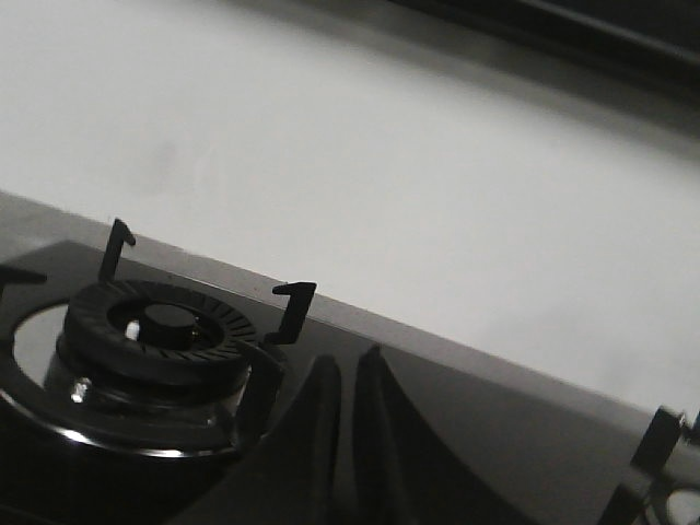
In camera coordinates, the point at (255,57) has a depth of 0.542 m.
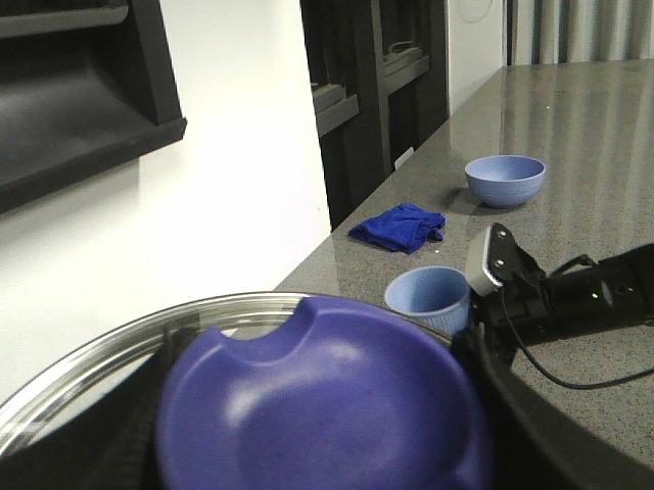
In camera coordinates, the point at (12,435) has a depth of 0.163 m.
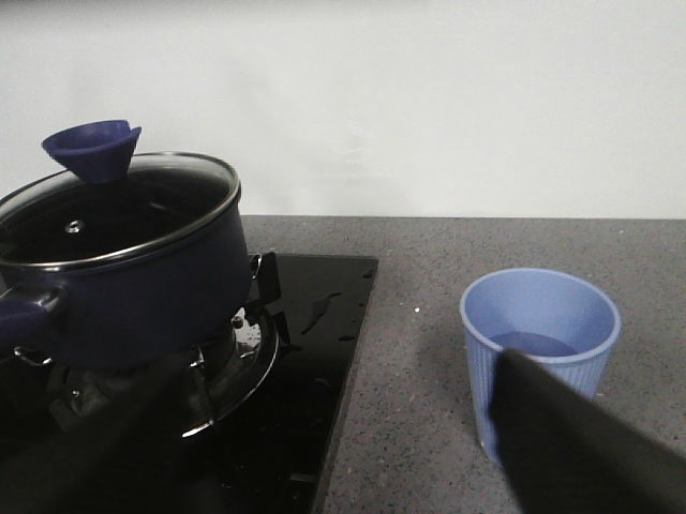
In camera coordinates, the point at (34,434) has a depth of 0.372 m.
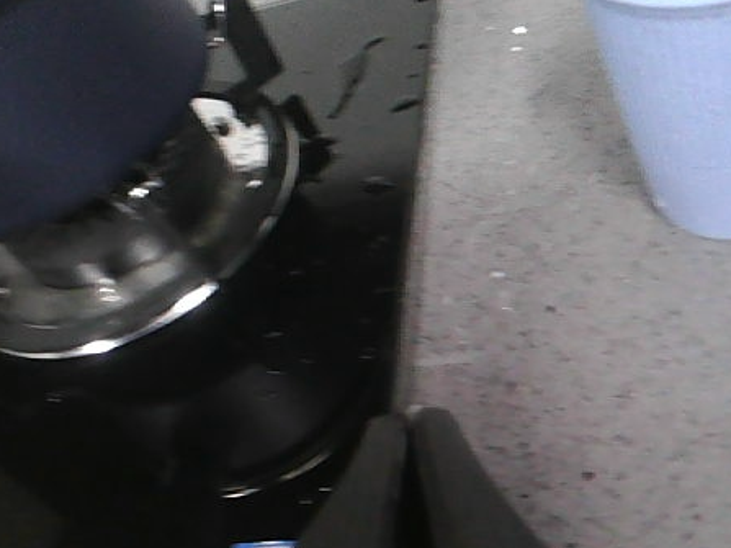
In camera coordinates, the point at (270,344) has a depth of 0.315 m.
